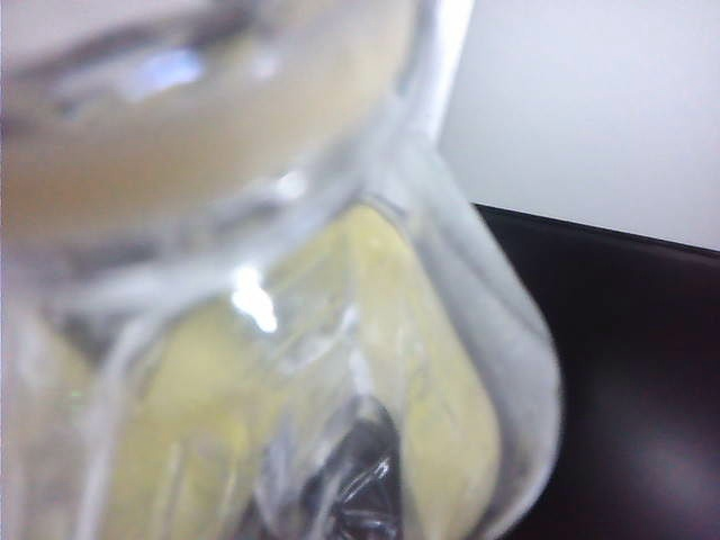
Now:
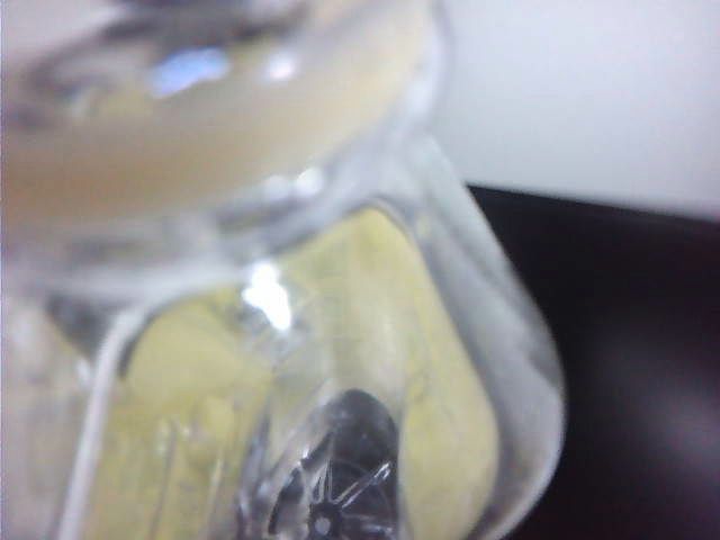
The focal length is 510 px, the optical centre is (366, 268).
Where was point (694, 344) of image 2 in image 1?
out of view
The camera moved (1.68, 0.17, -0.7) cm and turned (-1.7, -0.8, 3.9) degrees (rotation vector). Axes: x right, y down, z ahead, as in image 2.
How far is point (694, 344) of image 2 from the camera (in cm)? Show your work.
Same point in image 1: out of view, so can't triangulate
Estimated depth ≈ 20.3 cm
